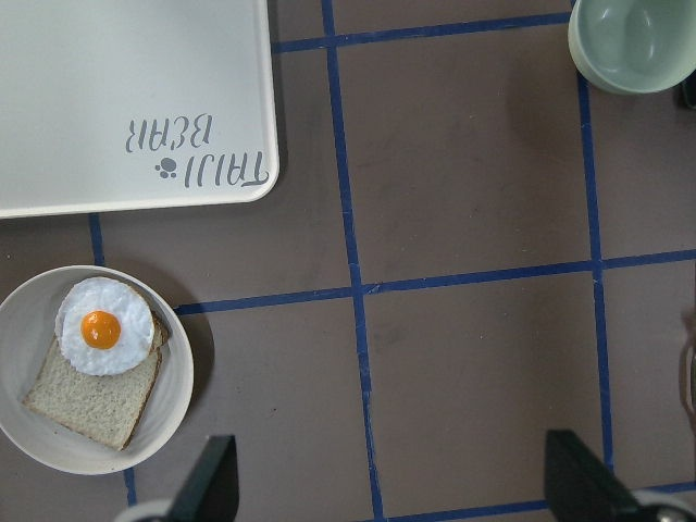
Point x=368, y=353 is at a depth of 0.50 m.
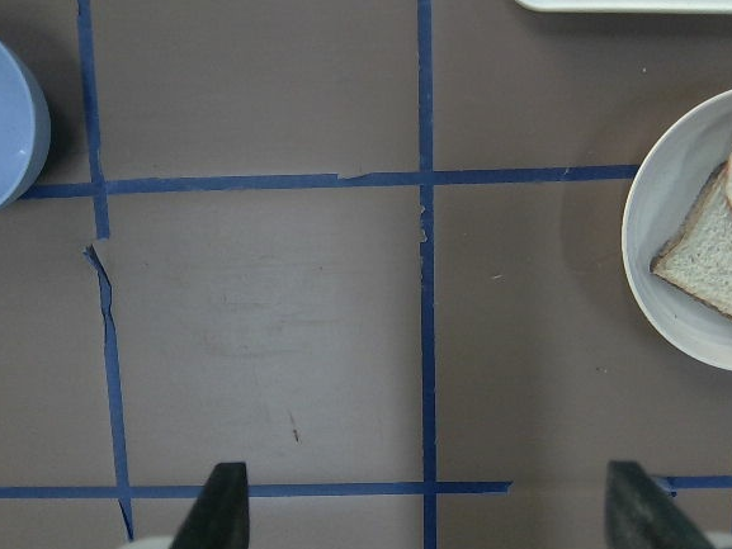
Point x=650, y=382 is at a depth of 0.44 m.
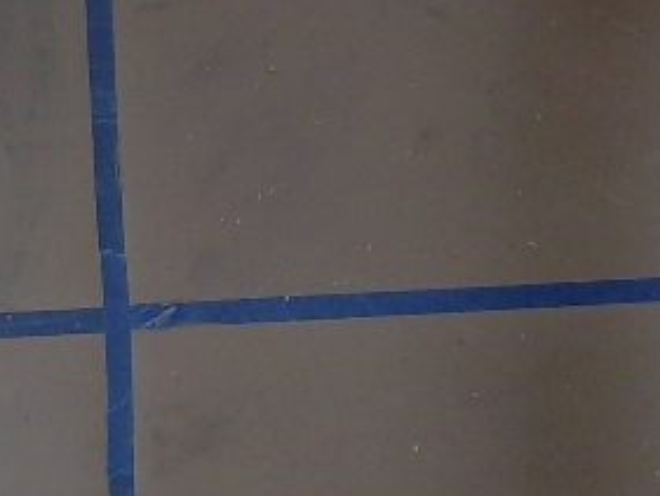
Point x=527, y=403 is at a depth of 0.46 m.
